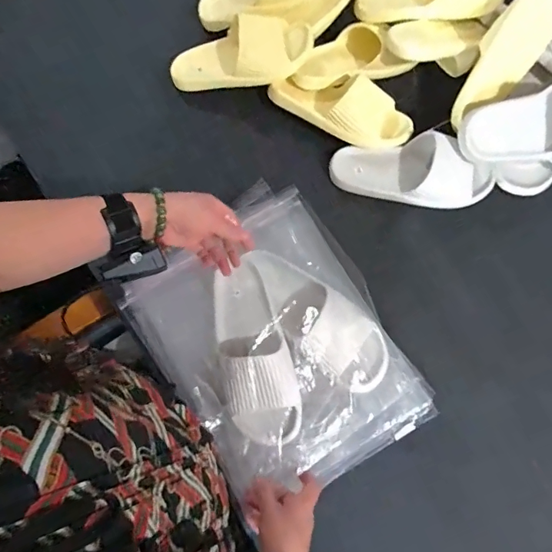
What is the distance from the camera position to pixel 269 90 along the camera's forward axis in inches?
29.68

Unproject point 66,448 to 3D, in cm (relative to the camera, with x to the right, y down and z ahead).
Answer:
(-11.9, 9.8, 24.9)

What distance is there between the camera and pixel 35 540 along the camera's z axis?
21.2 cm

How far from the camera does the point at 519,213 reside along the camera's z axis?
743 mm

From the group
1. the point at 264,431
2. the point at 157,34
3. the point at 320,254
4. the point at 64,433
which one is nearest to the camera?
the point at 64,433

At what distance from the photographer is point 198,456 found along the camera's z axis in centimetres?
40.4

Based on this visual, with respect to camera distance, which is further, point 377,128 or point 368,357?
point 377,128

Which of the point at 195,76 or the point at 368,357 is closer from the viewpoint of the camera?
the point at 368,357

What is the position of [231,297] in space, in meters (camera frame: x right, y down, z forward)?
(-0.065, 0.032, 0.632)

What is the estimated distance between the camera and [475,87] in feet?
2.33

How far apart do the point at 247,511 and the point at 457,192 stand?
0.56 metres

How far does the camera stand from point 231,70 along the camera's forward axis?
744 mm

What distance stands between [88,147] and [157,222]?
68.4cm

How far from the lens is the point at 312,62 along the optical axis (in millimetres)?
757

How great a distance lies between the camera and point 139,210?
50.0 centimetres

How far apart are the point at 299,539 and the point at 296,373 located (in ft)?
0.62

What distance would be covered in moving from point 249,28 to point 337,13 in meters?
0.16

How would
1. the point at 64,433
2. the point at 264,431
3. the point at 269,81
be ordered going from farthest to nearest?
the point at 269,81 > the point at 264,431 > the point at 64,433

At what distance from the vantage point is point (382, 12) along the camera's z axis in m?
0.75

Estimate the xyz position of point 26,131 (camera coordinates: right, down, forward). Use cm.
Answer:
(-58.0, -33.5, 101.6)

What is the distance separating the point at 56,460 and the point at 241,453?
40.7 centimetres

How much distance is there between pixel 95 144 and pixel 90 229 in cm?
69.3

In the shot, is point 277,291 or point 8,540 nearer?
point 8,540
